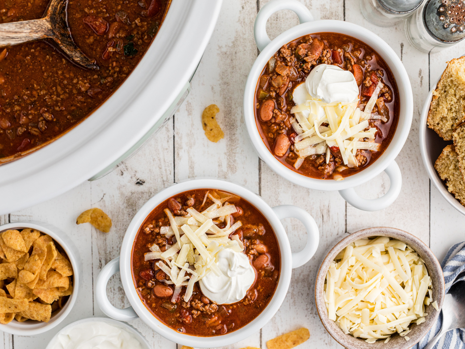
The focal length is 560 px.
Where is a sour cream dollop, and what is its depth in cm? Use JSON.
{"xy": [327, 86], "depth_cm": 40.2}
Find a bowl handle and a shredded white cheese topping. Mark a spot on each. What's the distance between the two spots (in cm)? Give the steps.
Bowl handle: pixel (105, 299), depth ~ 42.6 cm
Shredded white cheese topping: pixel (196, 243), depth ~ 42.0 cm
Offset across the image ~ 8.3 cm
Depth offset = 42.6 - 42.0 = 0.6 cm
Distance = sqrt(offset across the image**2 + depth offset**2) = sqrt(8.3**2 + 0.6**2) = 8.3 cm
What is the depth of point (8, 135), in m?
0.388
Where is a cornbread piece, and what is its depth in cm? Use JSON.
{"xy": [464, 188], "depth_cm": 45.1}
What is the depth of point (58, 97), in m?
0.384
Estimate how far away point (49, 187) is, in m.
0.354
